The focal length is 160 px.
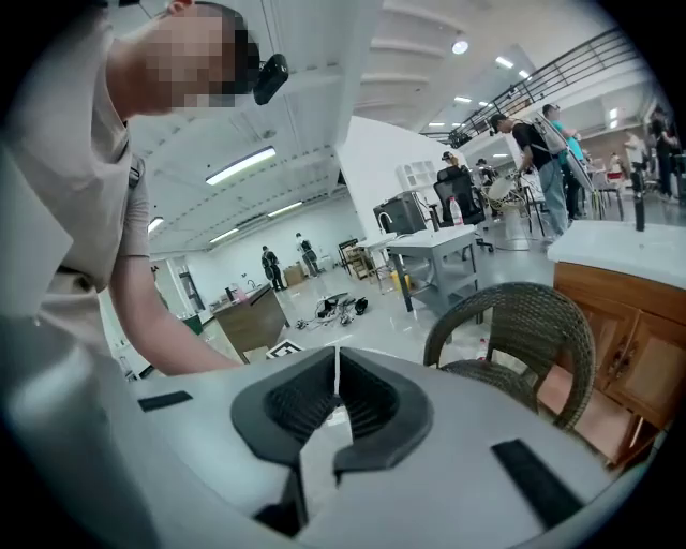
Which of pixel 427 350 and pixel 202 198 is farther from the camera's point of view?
pixel 202 198

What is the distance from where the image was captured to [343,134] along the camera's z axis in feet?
7.433

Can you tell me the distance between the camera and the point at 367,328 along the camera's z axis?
5.556ft

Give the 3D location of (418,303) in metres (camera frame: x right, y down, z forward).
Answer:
(0.887, 0.383, 1.730)

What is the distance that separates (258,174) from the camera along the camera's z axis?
288.4cm

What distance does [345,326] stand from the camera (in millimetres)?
1898

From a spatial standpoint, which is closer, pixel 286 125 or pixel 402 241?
pixel 402 241

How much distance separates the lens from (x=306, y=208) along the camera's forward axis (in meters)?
5.103

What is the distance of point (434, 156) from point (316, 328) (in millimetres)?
4940

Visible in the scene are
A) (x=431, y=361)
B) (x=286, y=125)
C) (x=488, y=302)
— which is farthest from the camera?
(x=286, y=125)

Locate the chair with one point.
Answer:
[533,321]

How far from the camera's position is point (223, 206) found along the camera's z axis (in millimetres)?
3465

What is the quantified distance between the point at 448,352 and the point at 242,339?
1.995 m

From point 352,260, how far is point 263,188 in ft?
9.430

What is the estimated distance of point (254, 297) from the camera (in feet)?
5.584

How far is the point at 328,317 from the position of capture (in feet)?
7.127

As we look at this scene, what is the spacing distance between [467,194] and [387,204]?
1.286m

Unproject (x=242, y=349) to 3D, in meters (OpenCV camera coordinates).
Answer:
(-1.141, 0.913, 1.606)
